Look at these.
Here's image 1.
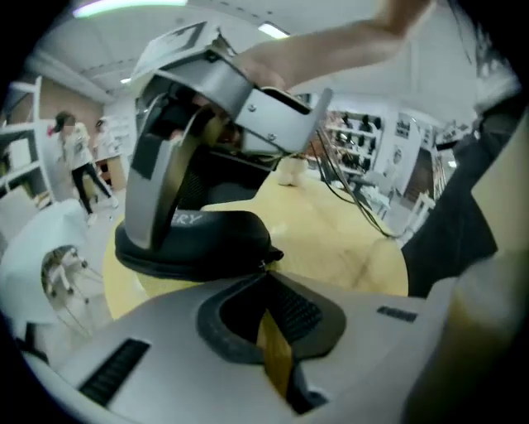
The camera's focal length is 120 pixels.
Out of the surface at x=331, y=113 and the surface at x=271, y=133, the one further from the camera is the surface at x=331, y=113.
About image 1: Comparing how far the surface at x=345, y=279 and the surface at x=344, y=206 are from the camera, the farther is the surface at x=344, y=206.
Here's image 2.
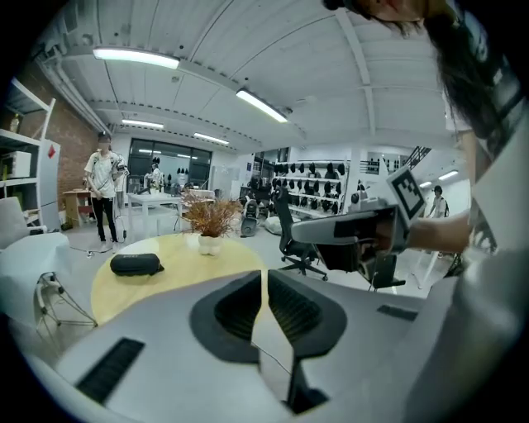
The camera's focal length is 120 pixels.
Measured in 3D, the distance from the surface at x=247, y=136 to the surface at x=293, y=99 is 2.529 meters.
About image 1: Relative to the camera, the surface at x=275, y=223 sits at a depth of 0.199 meters.
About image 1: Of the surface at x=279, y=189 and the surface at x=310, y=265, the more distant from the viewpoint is the surface at x=279, y=189.
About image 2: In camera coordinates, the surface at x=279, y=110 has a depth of 2.255 meters.
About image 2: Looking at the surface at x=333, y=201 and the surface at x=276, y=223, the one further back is the surface at x=276, y=223.
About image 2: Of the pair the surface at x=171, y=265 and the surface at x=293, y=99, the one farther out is the surface at x=293, y=99.
